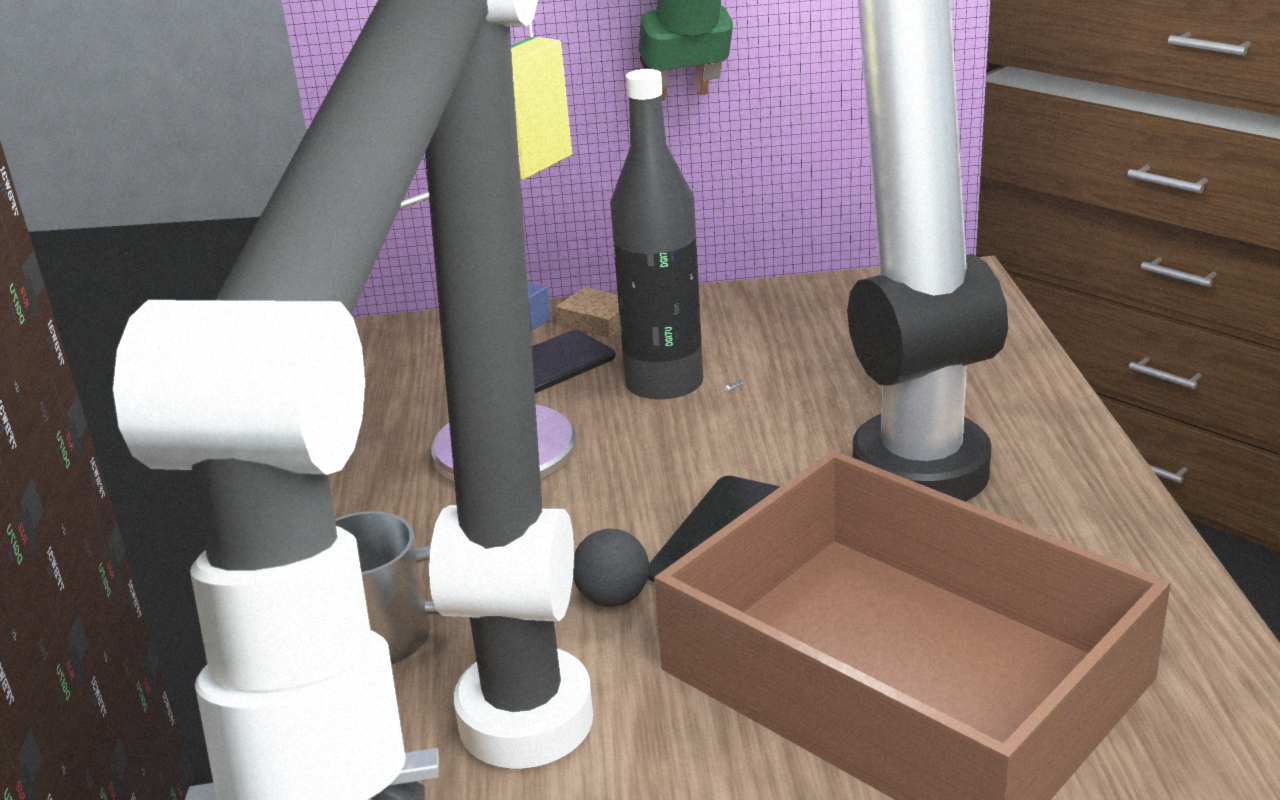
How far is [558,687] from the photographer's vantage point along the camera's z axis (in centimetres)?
94.1

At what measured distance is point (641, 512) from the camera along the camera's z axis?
3.859 feet

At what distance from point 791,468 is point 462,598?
42.5 centimetres

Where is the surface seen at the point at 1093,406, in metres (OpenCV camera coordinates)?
(0.407, 0.006, 1.273)

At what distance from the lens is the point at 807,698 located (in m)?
0.90

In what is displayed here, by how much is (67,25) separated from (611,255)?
2.24 meters

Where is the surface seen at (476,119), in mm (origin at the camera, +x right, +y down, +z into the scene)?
(-90, -154, 778)

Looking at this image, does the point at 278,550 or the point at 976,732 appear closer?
the point at 278,550

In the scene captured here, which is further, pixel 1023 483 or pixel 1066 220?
pixel 1066 220

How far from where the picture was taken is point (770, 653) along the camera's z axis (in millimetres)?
910

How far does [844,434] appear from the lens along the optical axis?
1.26 meters

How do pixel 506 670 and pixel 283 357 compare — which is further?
pixel 506 670

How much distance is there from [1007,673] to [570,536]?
0.32m

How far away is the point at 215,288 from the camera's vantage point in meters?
3.19

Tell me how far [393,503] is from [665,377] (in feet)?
0.93

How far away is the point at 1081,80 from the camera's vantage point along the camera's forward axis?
2.12 meters

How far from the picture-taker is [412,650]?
3.400 ft

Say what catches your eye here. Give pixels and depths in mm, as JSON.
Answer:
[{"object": "ball", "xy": [610, 567], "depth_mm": 1035}, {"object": "box", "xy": [590, 312], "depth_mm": 1457}]
